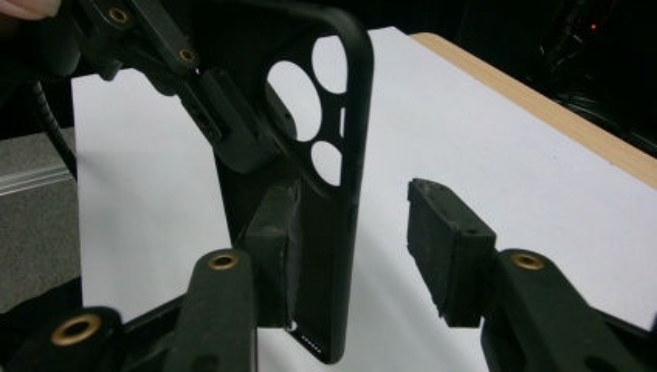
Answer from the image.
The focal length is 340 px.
Comparing the spot at pixel (x=391, y=239) and the spot at pixel (x=268, y=157), the more distant object is the spot at pixel (x=391, y=239).
Weighing the phone case at (x=326, y=233) against the spot at pixel (x=101, y=99) for camera distance, the nearer is the phone case at (x=326, y=233).
Measured from the camera, the closer of the spot at pixel (x=103, y=174) and the spot at pixel (x=549, y=140) is the spot at pixel (x=103, y=174).
The distance between the camera and the spot at pixel (x=99, y=151) comes out to thirty-three centimetres.
The camera is separated from the spot at pixel (x=470, y=256) by seven centimetres.
In the real scene, the phone case at (x=326, y=233) and the spot at pixel (x=391, y=239) are separated by sixteen centimetres, point to point.
